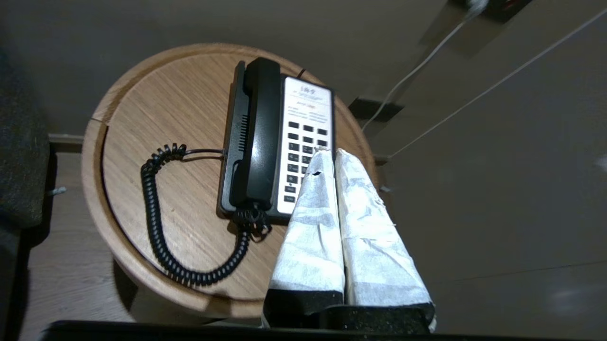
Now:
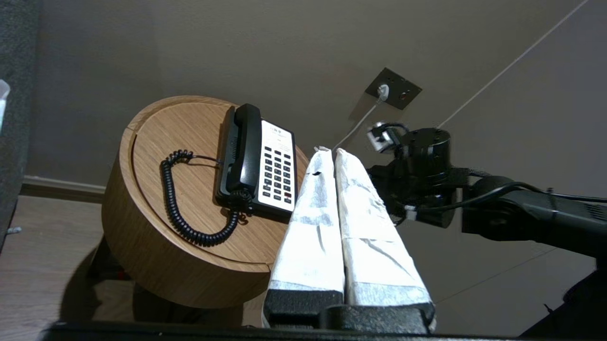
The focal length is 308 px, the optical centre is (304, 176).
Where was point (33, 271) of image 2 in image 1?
[83, 230]
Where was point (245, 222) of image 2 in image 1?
[262, 238]
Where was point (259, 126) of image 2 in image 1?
[280, 91]
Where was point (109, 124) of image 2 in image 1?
[112, 81]
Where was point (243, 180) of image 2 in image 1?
[250, 188]
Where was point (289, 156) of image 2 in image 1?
[325, 131]
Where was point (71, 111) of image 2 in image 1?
[61, 71]
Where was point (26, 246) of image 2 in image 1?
[72, 206]
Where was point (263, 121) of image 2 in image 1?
[289, 79]
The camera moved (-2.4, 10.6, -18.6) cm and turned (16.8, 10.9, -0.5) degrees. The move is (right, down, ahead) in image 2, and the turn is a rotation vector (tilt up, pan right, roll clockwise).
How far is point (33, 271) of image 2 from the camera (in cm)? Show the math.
In image 1: (83, 230)
Lens distortion: small
With the camera's turn undone = (83, 230) rotated by (-16.8, -10.9, 0.5) degrees = (-58, 350)
Shift in x = -58 - 33 = -91 px
Pixels from centre = -58 - 304 = -362 px
Depth = (focal length × move right - pixels from centre × move ahead) / shift = (308 × (-2.4) - (-362) × (-18.6)) / (-91) = (-739.2 - 6733.2) / (-91) = -7472.4 / (-91) = 82.1 cm
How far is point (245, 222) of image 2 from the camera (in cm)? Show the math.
In image 1: (262, 238)
Lens distortion: small
With the camera's turn undone = (262, 238) rotated by (-16.8, -10.9, 0.5) degrees = (190, 347)
Shift in y = 347 - 222 = 125 px
Pixels from centre = 347 - 176 = 171 px
Depth = (focal length × move down - pixels from centre × move ahead) / shift = (308 × 10.6 - 171 × (-18.6)) / 125 = (3264.8 - (-3180.6)) / 125 = 6445.4 / 125 = 51.6 cm
